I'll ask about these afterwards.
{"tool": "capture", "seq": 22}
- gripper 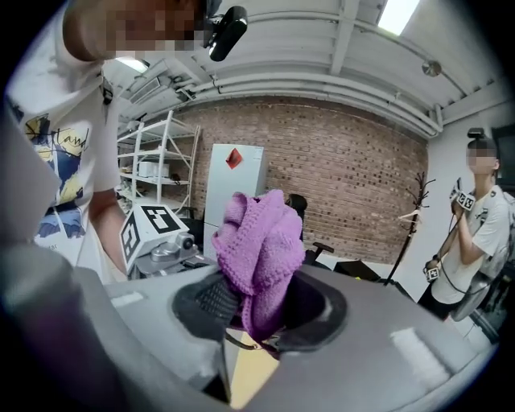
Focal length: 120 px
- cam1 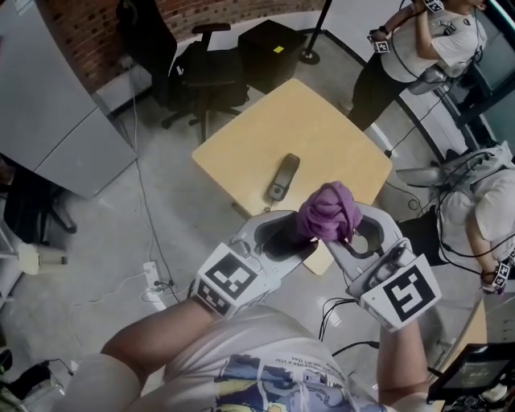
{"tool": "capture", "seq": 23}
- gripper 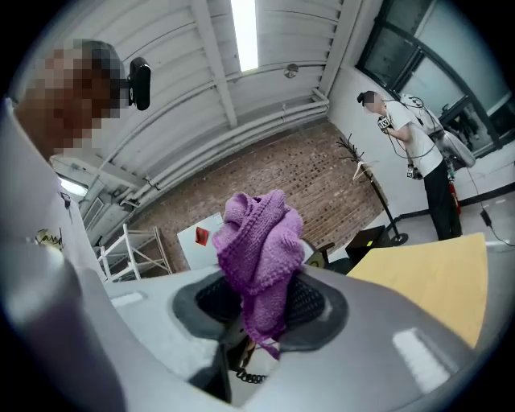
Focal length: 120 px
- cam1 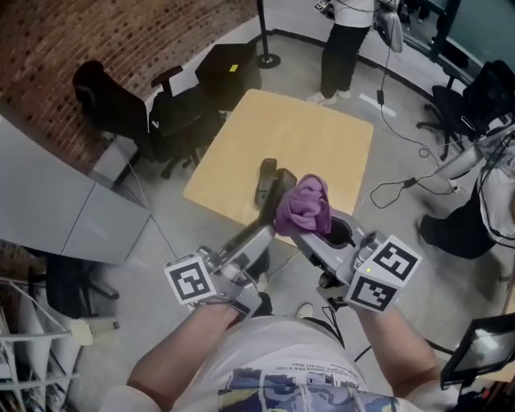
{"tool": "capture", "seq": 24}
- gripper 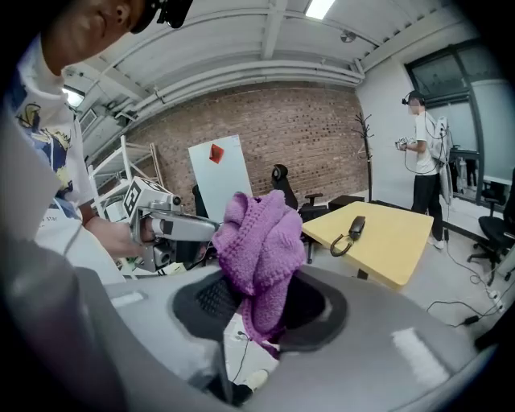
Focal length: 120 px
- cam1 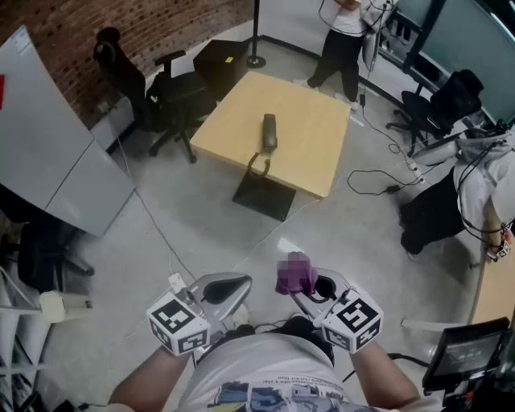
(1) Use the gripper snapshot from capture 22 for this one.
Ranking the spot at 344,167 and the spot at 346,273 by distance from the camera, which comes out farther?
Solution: The spot at 344,167 is deeper.
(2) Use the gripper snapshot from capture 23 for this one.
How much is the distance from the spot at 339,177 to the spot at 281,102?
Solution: The distance is about 5.5 feet.
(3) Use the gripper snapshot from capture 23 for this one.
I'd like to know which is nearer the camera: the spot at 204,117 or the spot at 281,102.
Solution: The spot at 204,117.
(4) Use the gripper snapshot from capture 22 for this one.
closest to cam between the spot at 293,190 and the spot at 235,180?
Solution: Looks like the spot at 235,180.
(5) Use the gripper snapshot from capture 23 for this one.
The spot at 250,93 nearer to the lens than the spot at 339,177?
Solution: yes
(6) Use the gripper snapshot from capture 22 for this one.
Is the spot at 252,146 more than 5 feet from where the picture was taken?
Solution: no
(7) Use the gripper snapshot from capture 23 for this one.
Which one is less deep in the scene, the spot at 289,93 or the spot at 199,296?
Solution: The spot at 199,296 is the nearer one.
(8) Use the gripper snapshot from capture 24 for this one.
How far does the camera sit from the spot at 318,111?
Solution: About 5.3 feet from the camera.
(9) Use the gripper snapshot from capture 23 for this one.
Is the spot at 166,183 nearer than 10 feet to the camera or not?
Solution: yes
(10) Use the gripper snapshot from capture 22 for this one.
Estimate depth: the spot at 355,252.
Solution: Close to 4.8 feet.
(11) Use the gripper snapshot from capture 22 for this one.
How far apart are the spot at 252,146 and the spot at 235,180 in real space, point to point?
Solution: Somewhere around 1.1 feet.
